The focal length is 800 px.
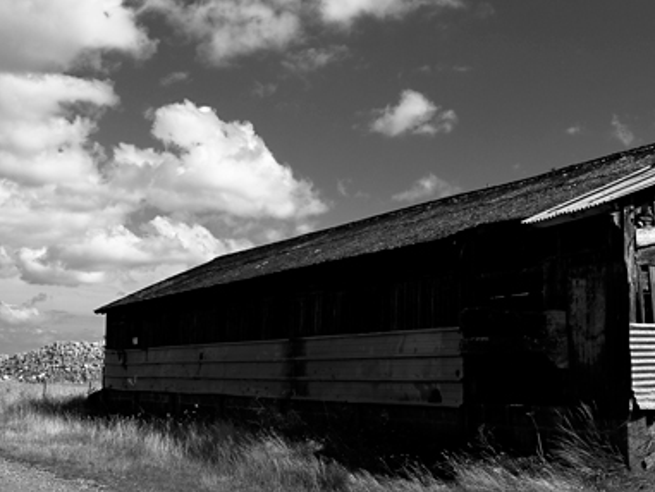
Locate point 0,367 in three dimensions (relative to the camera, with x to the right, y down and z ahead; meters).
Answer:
(-21.28, 7.95, 58.26)

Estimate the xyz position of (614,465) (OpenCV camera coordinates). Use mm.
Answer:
(3195, 2450, 8668)

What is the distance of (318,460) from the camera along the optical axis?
38.1 feet

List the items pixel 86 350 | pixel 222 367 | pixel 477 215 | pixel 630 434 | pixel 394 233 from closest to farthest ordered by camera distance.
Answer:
pixel 630 434 < pixel 477 215 < pixel 394 233 < pixel 222 367 < pixel 86 350

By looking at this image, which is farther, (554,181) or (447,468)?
(554,181)

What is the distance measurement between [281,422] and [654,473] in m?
7.70

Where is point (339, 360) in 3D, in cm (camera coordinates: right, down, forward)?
(26, 196, 1410)

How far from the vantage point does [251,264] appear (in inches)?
817

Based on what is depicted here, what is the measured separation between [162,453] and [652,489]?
8233 millimetres

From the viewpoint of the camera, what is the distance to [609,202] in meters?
8.98

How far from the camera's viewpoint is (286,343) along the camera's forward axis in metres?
15.9

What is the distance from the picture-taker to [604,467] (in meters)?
8.70

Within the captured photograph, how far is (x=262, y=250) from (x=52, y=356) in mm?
34618

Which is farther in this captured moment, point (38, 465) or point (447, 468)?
point (38, 465)

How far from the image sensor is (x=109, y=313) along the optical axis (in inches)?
1045

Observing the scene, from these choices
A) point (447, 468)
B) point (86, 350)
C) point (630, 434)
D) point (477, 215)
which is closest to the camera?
point (630, 434)

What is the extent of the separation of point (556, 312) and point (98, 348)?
165 feet

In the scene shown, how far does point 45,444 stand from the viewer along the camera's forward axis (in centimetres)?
1566

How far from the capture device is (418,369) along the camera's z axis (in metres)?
12.0

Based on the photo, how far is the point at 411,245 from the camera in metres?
11.8

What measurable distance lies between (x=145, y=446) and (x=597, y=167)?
9.12m

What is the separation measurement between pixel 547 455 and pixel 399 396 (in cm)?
333
